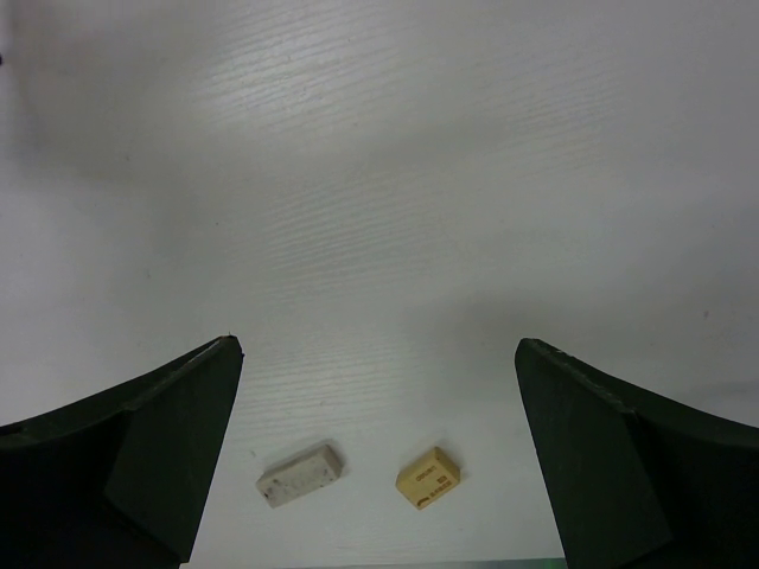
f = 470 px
Confirm or deny: the small tan eraser at pixel (431, 477) is wider than 3.5 cm. (yes/no)
No.

For my lab report, what is the width of the whitish speckled eraser at pixel (314, 468)?
2.3 cm.

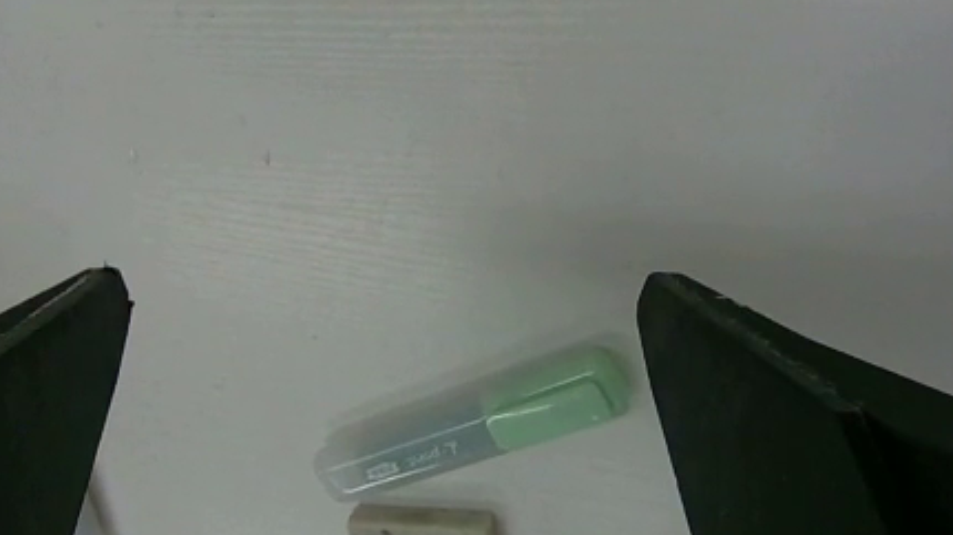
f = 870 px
Confirm or deny: the green highlighter is wider than 3.8 cm. (yes/no)
No.

